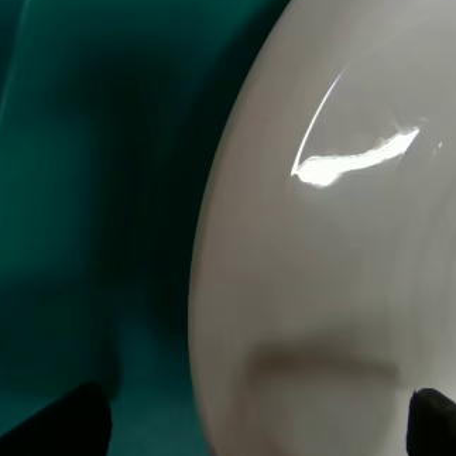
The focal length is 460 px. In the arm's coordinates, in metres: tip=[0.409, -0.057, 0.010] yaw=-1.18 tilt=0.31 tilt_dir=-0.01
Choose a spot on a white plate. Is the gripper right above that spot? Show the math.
White plate: at (455, 237)
Spot straight below the gripper: (256, 407)
Offset right in the image ~ 0.044 m
Offset up in the image ~ 0.035 m
Image right, in the arm's axes = (cos(yaw), sin(yaw)) = (cos(-1.18), sin(-1.18)) = (0.381, -0.925)
Image up, in the arm's axes = (-sin(yaw), cos(yaw)) = (0.925, 0.381)
Move = offset right * image right + offset up * image up = 0.044 * (0.381, -0.925) + 0.035 * (0.925, 0.381) = (0.049, -0.027) m
Goal = tip + move = (0.409, -0.057) + (0.049, -0.027) = (0.458, -0.084) m
Length of the move = sqrt(0.049**2 + (-0.027)**2) = 0.056 m
Lined up (within 0.02 m)? 0.056 >= 0.02, so no
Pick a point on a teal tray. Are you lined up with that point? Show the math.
Teal tray: at (44, 96)
Spot straight below the gripper: (256, 407)
Offset right in the image ~ -0.041 m
Offset up in the image ~ 0.062 m
Image right, in the arm's axes = (cos(yaw), sin(yaw)) = (cos(-1.18), sin(-1.18)) = (0.381, -0.925)
Image up, in the arm's axes = (-sin(yaw), cos(yaw)) = (0.925, 0.381)
Move = offset right * image right + offset up * image up = -0.041 * (0.381, -0.925) + 0.062 * (0.925, 0.381) = (0.042, 0.062) m
Goal = tip + move = (0.409, -0.057) + (0.042, 0.062) = (0.451, 0.005) m
Length of the move = sqrt(0.042**2 + 0.062**2) = 0.075 m
Lined up (within 0.02 m)? 0.075 >= 0.02, so no
